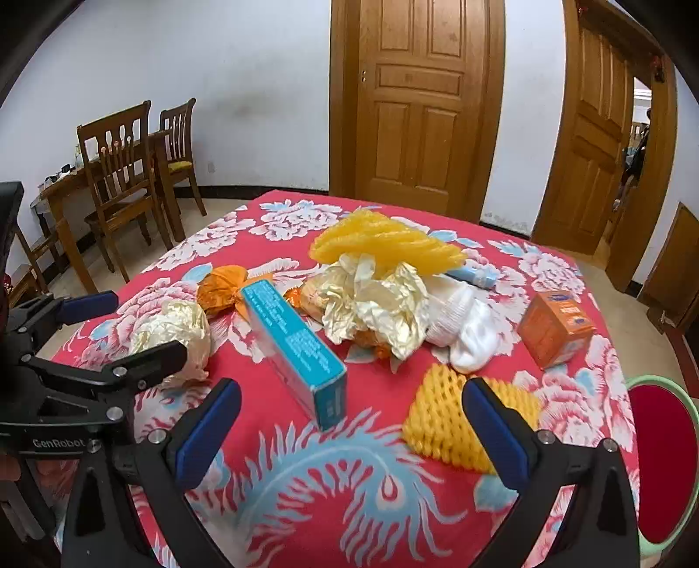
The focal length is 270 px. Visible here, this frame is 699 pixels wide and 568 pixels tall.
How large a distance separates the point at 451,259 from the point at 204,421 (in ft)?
0.505

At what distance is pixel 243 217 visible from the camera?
14.39 inches

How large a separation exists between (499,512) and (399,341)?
0.388 feet

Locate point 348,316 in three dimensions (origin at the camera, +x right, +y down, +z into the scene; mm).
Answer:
(-1, 8, 164)

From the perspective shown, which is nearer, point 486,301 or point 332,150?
point 486,301

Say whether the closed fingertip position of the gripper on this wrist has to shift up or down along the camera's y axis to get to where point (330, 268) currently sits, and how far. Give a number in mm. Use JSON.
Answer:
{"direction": "up", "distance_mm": 59}

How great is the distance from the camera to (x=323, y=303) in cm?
19.5

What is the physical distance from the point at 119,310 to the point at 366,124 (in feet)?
5.743

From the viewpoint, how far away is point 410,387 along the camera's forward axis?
0.164 m

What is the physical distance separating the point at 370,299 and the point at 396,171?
1726 millimetres

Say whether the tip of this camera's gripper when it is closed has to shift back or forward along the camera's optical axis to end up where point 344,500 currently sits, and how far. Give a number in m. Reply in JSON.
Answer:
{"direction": "back", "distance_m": 0.020}

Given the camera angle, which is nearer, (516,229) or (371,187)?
(516,229)

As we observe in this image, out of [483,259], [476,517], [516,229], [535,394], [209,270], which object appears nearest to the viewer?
[476,517]

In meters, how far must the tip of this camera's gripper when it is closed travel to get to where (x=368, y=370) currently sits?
0.046

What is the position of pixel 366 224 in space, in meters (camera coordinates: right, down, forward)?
(0.009, -0.043, 0.141)

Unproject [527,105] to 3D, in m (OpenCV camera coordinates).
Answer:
(0.921, -1.028, 0.871)

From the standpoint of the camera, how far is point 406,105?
1296 mm

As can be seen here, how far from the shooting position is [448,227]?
34.7 cm

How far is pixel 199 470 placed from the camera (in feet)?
0.211

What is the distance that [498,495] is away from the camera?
10.5 cm

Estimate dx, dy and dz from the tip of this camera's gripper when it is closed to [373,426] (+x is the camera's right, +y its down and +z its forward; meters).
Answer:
(0.013, 0.034, 0.014)

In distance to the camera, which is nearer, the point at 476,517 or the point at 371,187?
the point at 476,517

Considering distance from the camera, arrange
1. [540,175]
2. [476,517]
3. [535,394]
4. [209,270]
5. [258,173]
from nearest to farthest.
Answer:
[476,517]
[535,394]
[209,270]
[540,175]
[258,173]

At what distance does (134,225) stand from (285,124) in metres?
1.575

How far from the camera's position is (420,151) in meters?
1.461

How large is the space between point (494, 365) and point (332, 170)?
165.6 centimetres

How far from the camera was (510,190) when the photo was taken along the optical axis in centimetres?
122.3
